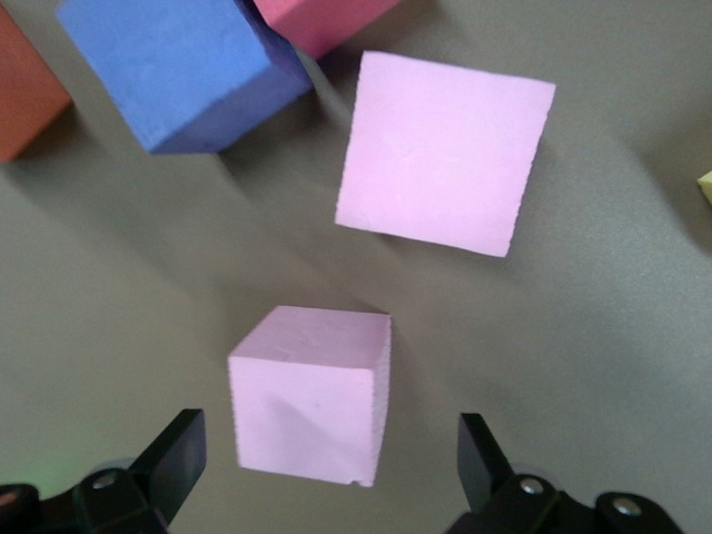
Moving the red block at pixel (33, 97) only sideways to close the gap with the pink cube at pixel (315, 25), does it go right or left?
Right

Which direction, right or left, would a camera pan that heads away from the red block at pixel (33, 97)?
Right

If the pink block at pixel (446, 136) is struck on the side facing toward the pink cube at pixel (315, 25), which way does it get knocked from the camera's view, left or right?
Right

